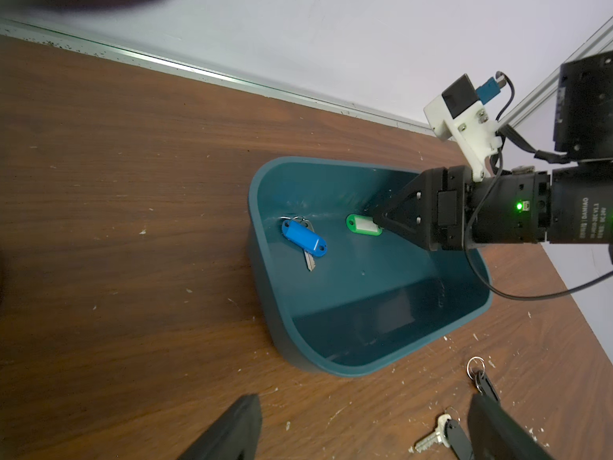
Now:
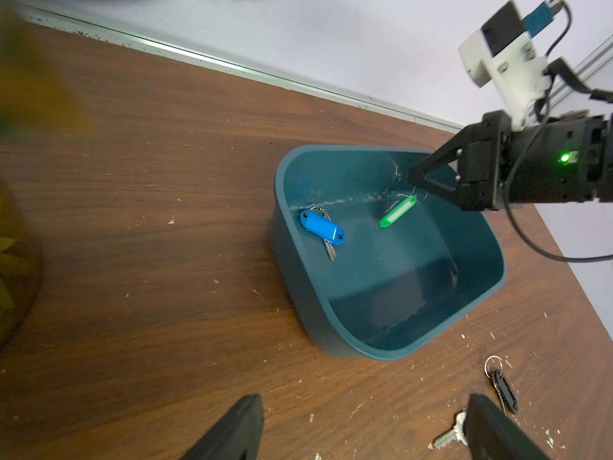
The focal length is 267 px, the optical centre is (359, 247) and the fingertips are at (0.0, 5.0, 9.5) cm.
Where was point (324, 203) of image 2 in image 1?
[307, 214]
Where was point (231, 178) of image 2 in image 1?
[206, 187]
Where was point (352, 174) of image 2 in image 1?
[331, 187]
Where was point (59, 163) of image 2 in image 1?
[23, 175]
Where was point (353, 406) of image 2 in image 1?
[331, 413]
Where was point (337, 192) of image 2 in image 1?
[319, 203]
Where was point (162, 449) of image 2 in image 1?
out of view
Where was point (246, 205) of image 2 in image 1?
[222, 213]
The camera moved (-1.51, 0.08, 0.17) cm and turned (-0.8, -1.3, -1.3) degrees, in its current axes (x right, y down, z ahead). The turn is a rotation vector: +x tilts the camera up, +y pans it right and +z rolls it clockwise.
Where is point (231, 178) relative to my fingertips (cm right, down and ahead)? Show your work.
Match in image 1: (206, 187)
Lens distortion: small
Corrected for the turn = (206, 187) rotated by (0.8, 1.3, 1.3) degrees = (215, 180)
Disparity in x = 215 - 231 = -16 px
Pixels from centre = 215 - 359 = -144 px
Depth = (focal length * move right - pixels from centre * move ahead) / disparity = (267 * (-1.51) - (-144) * 0.17) / (-16) = (-403.17 - (-24.48)) / (-16) = -378.69 / (-16) = 23.7 cm
Right of the camera ≈ -11.4 cm
Down from the camera ≈ -5.7 cm
From the fingertips = (right, down, depth) - fingertips = (-11.4, -5.7, 23.7) - (0.0, 5.0, 9.5) = (-11.4, -10.7, 14.2) cm
Between the fingers? no
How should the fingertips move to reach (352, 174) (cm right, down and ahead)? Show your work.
Match in image 1: (331, 187)
Lens distortion: small
Corrected for the turn = (331, 187) rotated by (0.8, 1.3, 1.3) degrees = (338, 183)
Disparity in x = 338 - 352 = -14 px
Pixels from centre = 338 - 359 = -21 px
Depth = (focal length * move right - pixels from centre * move ahead) / disparity = (267 * (-1.51) - (-21) * 0.17) / (-14) = (-403.17 - (-3.57)) / (-14) = -399.6 / (-14) = 28.5 cm
Right of the camera ≈ -0.8 cm
Down from the camera ≈ -7.3 cm
From the fingertips = (right, down, depth) - fingertips = (-0.8, -7.3, 28.5) - (0.0, 5.0, 9.5) = (-0.8, -12.3, 19.0) cm
Between the fingers? no
